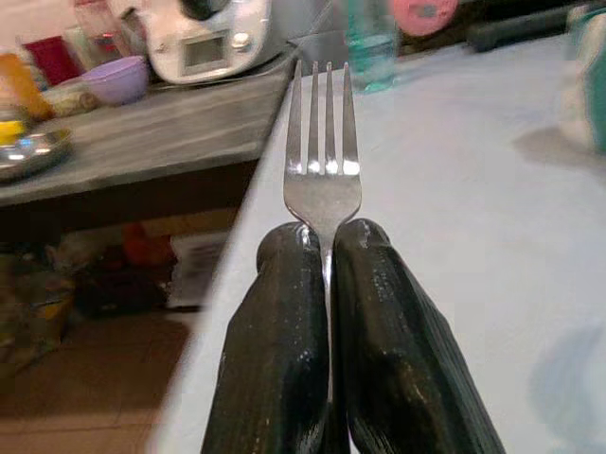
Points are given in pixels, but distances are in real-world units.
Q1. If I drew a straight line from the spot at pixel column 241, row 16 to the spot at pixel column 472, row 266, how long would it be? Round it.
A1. Straight line: 78cm.

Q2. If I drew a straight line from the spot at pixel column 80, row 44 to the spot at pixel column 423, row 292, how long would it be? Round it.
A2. Straight line: 132cm.

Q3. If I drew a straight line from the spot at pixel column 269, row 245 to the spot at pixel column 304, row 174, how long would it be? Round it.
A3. Straight line: 4cm.

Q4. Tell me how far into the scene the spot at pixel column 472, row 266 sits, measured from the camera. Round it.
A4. Close to 23cm.

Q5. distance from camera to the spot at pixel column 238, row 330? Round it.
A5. Somewhere near 6cm.

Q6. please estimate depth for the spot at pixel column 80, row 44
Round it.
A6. The depth is 109cm.

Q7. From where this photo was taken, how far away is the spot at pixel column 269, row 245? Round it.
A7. 9cm from the camera.

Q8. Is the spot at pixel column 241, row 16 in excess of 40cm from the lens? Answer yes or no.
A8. yes

